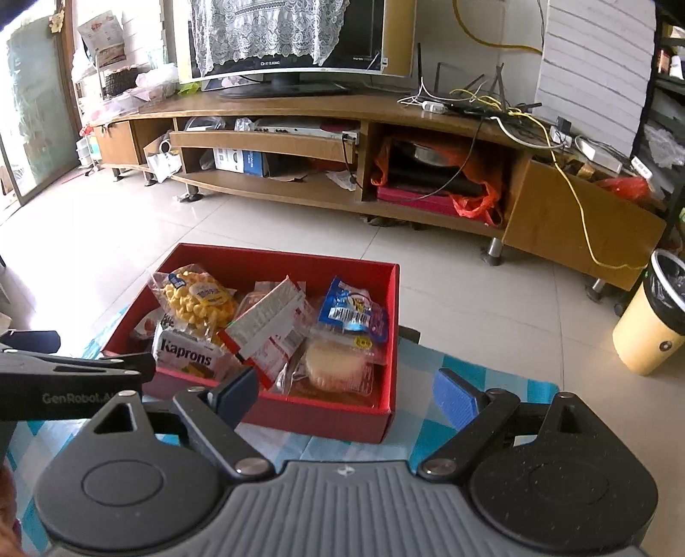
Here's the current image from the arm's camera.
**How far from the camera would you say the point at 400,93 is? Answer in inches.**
Around 33.5 inches

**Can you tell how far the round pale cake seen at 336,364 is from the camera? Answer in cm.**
Around 28.4 centimetres

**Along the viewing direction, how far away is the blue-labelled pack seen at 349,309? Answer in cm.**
Around 31.2 centimetres

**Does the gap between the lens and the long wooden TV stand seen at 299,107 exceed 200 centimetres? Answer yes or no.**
No

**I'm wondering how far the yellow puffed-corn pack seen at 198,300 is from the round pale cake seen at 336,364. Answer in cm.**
Around 14.9 centimetres

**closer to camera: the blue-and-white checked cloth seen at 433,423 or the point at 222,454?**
The point at 222,454

